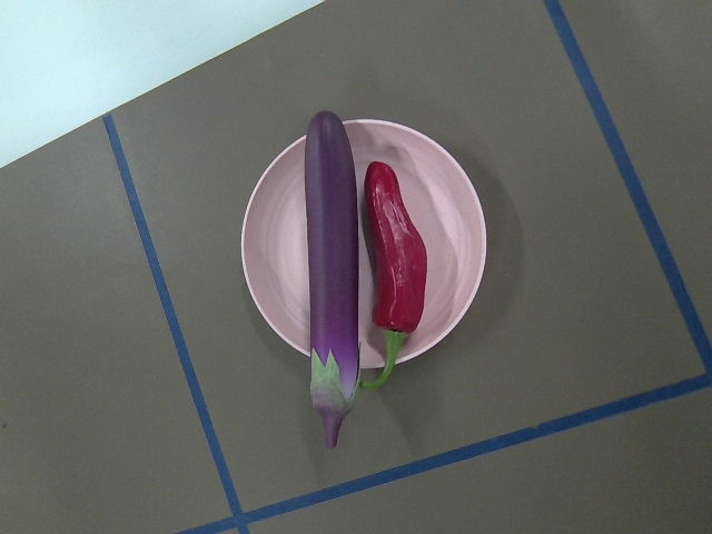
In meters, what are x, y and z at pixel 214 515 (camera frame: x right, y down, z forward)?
(-0.129, 0.224, 0.469)

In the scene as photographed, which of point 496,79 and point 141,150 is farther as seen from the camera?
point 141,150

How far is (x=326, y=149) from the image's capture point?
1.331 ft

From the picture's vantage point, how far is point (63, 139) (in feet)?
1.63

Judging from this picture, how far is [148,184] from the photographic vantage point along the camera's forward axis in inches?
18.93

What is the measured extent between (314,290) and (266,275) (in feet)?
0.20

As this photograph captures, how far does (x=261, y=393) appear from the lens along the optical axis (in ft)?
1.51

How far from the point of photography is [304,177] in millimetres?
435

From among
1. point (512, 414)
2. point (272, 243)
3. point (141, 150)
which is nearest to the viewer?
point (512, 414)

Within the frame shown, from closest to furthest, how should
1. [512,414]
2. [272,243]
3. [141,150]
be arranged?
[512,414] < [272,243] < [141,150]

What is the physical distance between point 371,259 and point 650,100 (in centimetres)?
25.0

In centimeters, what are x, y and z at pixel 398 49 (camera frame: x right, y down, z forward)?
(3.6, -18.4, 43.3)

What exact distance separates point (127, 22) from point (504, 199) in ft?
1.47

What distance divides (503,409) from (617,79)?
277 millimetres

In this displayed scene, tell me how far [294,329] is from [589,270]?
244mm

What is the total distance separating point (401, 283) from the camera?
0.40 meters

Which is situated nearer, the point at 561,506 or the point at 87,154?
the point at 561,506

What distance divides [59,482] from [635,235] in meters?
0.56

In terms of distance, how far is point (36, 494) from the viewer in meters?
0.51

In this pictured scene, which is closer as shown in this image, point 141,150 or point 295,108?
point 295,108

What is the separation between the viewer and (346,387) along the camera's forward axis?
392 mm

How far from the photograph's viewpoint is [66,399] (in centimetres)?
49.8

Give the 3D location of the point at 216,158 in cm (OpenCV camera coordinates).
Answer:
(-12.6, -10.0, 46.7)
